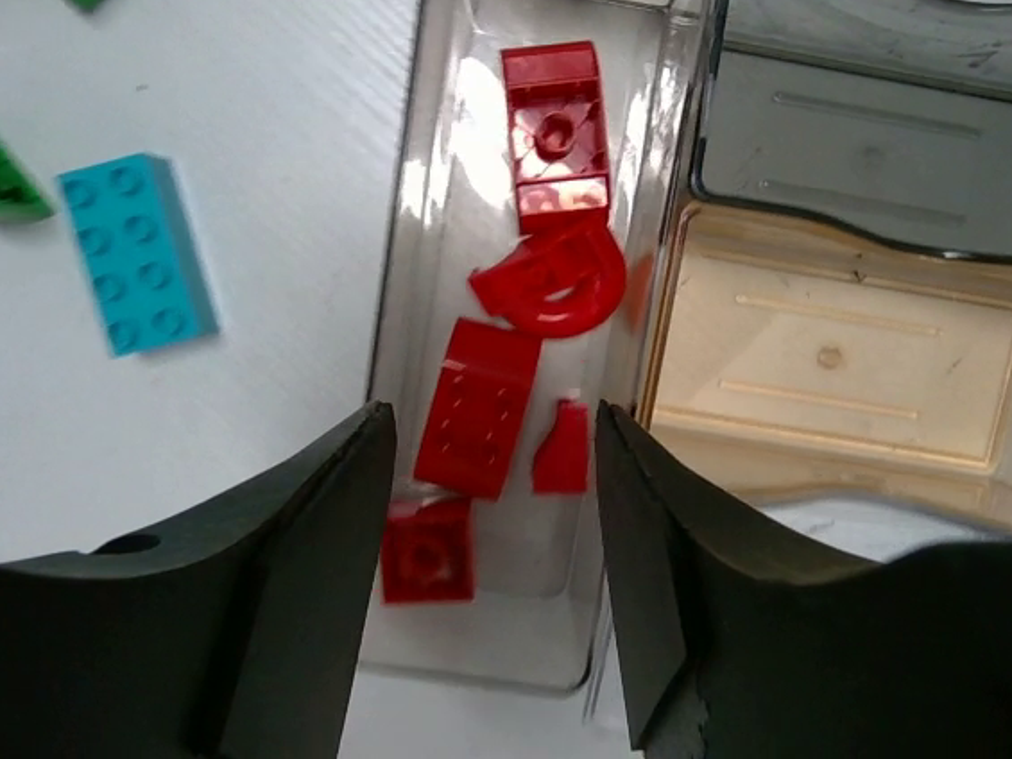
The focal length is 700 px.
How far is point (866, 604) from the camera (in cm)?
4.1
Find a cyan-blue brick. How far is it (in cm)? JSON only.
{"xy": [135, 242], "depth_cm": 23.2}
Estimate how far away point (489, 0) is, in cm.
24.5
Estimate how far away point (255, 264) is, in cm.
25.3
